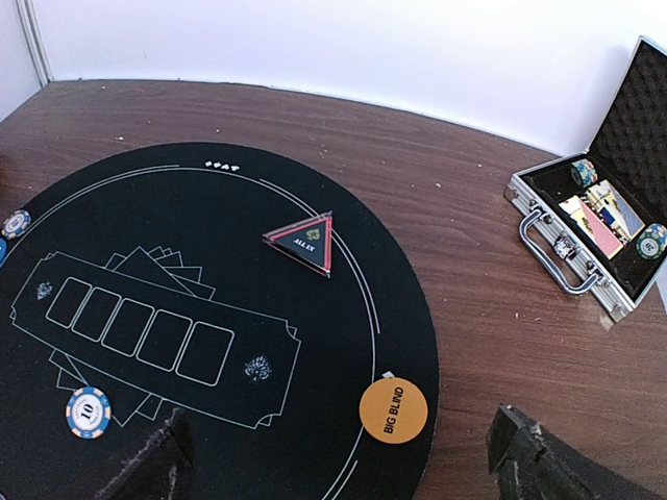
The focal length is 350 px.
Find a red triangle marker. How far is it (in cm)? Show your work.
Position in the image: (304, 240)
Edge pixels: (268, 244), (330, 244)
Size in the image = 330 − 268 = 62 px
Real size ≈ 5.5 cm
Depth = focal length × real size / size in the image = 350 × 5.5 / 62 = 31.0 cm
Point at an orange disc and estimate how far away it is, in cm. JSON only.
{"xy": [392, 406], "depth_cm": 22.7}
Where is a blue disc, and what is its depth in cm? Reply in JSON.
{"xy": [89, 408], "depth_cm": 19.6}
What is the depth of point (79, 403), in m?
0.20
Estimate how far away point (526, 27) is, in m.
0.37
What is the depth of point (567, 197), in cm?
37.6
